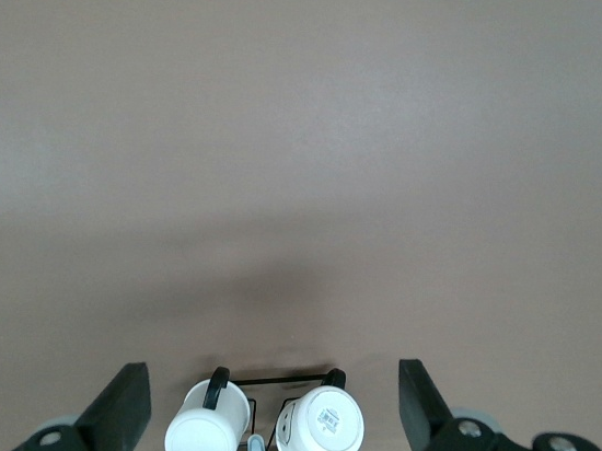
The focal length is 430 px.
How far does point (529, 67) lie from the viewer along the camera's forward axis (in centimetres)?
57.8

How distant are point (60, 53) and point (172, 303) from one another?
0.397 meters

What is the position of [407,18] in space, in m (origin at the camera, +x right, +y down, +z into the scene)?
(0.147, -0.286, 0.573)

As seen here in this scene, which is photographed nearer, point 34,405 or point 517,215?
point 517,215

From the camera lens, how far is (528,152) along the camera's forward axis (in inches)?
23.45

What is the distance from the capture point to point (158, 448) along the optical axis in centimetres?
68.2

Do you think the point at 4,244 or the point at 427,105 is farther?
the point at 4,244

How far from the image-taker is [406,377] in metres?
0.137

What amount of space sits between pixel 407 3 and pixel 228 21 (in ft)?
0.818

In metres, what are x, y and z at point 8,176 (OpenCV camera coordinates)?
(-0.435, -0.073, 0.623)

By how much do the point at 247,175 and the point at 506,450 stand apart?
1.774 ft

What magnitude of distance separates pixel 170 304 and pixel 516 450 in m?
0.601

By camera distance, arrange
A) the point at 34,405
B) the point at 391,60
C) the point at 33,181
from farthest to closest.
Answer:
the point at 34,405 > the point at 33,181 > the point at 391,60

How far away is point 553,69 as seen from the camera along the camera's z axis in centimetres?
57.7

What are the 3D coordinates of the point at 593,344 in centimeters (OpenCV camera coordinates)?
(44.1, 17.9, 63.6)

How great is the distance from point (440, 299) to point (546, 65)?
14.30 inches

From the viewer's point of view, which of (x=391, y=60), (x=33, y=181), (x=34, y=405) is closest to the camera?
(x=391, y=60)

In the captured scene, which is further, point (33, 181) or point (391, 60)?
point (33, 181)

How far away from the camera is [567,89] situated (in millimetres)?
580

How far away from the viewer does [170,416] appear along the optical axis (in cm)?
67.3

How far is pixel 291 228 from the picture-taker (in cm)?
62.3

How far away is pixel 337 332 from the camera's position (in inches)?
25.38

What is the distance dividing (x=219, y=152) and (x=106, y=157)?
0.167m
